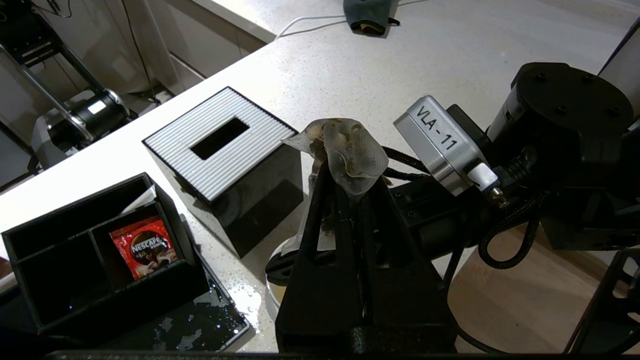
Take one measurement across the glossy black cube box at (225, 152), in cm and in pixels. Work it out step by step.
Real size ≈ 19.3 cm
Endpoints: (188, 111), (285, 217)
Size in the image = √((285 - 188)² + (217 - 111)²) = 144 px
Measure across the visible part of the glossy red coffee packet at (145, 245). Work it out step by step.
Real size ≈ 6.1 cm
Endpoints: (122, 256), (168, 235)
Size in the image = √((168 - 122)² + (256 - 235)²) = 51 px
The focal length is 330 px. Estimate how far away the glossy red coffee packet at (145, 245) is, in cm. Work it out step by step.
Depth = focal length × real size / size in the image = 330 × 6.1 / 51 = 39.5 cm
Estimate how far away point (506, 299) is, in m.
1.092
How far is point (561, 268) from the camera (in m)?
1.162
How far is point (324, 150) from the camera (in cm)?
11.8
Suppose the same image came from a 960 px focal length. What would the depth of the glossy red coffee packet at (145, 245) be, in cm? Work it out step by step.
Depth = focal length × real size / size in the image = 960 × 6.1 / 51 = 114.8 cm
